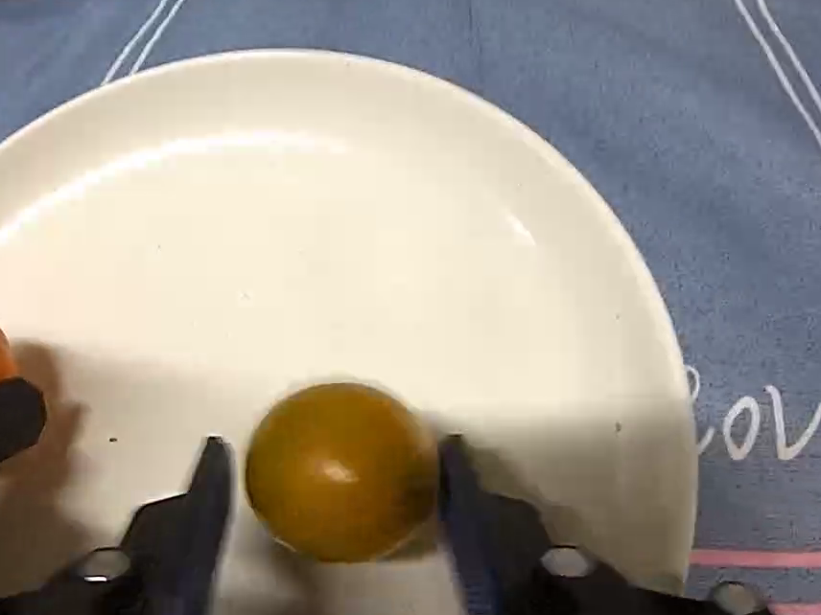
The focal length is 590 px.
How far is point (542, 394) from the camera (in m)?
0.132
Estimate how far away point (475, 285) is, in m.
0.152
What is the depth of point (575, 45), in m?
0.208
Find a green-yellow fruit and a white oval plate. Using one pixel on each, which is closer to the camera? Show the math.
Green-yellow fruit: at (342, 463), depth ~ 9.9 cm
White oval plate: at (220, 234), depth ~ 18.1 cm
Compare the depths: 9.9 < 18.1
Closer to the camera: green-yellow fruit
